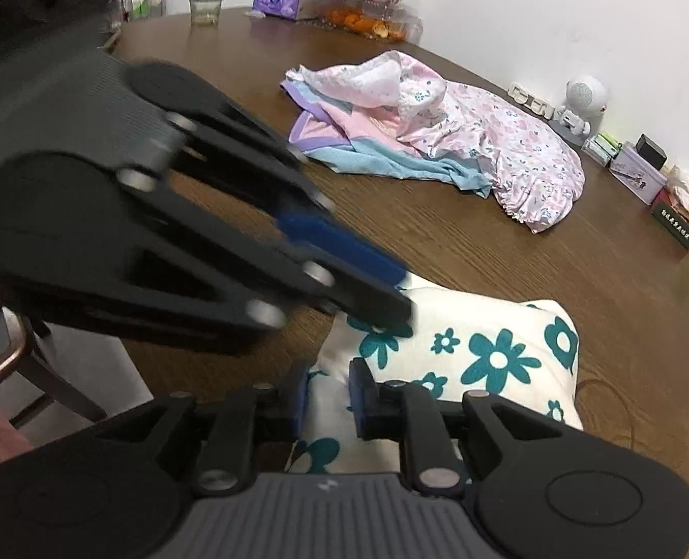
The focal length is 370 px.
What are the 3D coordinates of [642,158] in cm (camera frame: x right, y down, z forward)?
(53.5, -21.0, 49.2)

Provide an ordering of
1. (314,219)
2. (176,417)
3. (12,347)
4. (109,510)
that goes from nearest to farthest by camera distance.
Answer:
(109,510) → (176,417) → (314,219) → (12,347)

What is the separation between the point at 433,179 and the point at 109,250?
0.331m

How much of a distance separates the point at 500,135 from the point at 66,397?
931 mm

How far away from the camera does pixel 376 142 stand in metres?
0.348

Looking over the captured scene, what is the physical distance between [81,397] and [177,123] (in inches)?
32.61

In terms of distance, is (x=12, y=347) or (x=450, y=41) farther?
(x=450, y=41)

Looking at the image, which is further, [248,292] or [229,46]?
[229,46]

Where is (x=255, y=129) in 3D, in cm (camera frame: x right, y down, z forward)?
(-3.8, -6.5, 15.2)

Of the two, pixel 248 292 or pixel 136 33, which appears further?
pixel 136 33

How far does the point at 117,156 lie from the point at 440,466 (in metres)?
0.114

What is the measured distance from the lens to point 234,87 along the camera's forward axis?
431 millimetres

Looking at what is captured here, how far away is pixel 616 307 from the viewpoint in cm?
30.8

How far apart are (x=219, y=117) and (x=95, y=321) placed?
0.317 ft

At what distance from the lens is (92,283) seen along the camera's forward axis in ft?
0.239

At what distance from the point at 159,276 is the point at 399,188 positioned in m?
0.286

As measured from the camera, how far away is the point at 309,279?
11.6 cm

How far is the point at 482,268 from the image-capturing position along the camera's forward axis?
29.8cm

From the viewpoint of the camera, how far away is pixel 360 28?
0.706 metres

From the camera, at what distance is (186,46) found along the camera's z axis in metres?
0.522

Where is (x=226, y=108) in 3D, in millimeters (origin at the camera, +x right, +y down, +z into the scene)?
(-51, -74, 146)

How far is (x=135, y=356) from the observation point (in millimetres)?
195

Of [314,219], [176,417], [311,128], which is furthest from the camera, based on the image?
[311,128]
